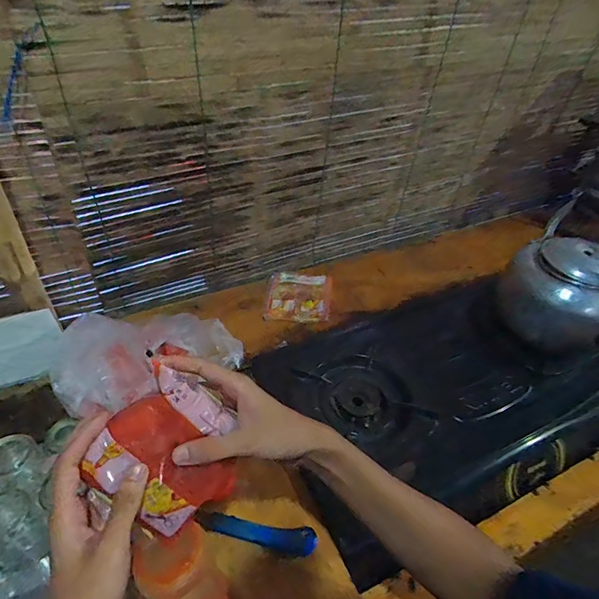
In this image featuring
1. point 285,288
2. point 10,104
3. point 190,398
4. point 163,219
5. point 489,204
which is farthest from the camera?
point 489,204

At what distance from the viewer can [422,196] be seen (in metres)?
1.06

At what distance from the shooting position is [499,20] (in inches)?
31.33

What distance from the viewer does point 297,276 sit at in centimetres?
92.7

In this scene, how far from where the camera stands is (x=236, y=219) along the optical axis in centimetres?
84.8

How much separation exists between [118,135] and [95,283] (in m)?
0.29

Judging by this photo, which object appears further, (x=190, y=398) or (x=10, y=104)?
(x=10, y=104)

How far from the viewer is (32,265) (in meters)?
0.65

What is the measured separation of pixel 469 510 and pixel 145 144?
2.524 ft

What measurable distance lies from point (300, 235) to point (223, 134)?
31.7cm

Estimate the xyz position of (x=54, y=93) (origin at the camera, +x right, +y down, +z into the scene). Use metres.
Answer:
(-0.344, -0.289, 0.570)

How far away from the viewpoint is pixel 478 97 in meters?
0.87

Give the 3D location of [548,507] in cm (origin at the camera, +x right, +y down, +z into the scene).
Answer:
(38.1, 31.8, 62.2)

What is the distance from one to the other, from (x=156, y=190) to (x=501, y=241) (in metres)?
0.89

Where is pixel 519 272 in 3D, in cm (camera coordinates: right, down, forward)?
(39.9, -5.0, 73.7)

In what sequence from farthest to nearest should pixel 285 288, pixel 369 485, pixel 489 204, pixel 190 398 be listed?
pixel 489 204
pixel 285 288
pixel 369 485
pixel 190 398

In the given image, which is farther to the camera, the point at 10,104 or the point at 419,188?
the point at 419,188

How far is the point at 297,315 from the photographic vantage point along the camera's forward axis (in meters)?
0.84

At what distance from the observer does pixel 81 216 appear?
68.9cm

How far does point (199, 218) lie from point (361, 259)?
38.8cm

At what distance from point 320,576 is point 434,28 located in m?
0.89

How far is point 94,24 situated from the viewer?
1.795ft

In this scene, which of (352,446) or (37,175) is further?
(37,175)
